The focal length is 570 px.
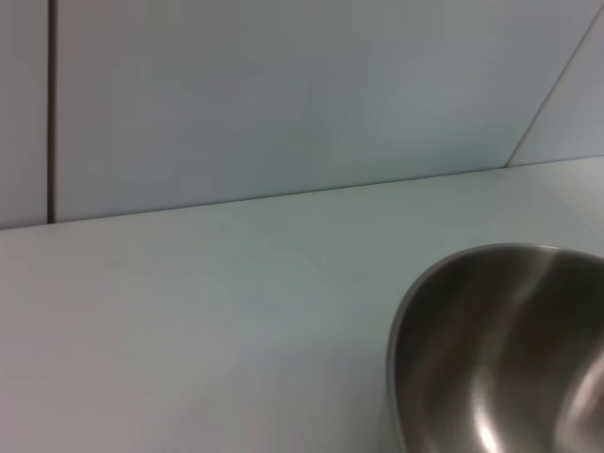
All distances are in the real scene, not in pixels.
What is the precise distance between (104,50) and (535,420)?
282 mm

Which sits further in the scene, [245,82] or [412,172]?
[412,172]

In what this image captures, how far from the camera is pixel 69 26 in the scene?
0.262m

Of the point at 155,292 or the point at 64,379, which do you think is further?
the point at 155,292

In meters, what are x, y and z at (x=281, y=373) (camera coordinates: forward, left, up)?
(0.294, 0.007, -0.074)

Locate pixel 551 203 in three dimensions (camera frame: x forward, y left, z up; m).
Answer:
(0.505, -0.223, 0.022)

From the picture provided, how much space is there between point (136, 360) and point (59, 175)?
0.112 metres

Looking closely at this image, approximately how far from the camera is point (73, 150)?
1.008 feet

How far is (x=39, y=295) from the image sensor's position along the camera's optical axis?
291mm

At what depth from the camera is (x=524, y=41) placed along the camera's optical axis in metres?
0.417

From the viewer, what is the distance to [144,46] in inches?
11.22

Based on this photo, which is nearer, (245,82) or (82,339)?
(82,339)

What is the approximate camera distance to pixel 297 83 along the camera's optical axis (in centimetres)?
34.5

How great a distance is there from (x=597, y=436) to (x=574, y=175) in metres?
0.331

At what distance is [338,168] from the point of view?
0.419 meters

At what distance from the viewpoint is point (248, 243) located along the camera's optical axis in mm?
362
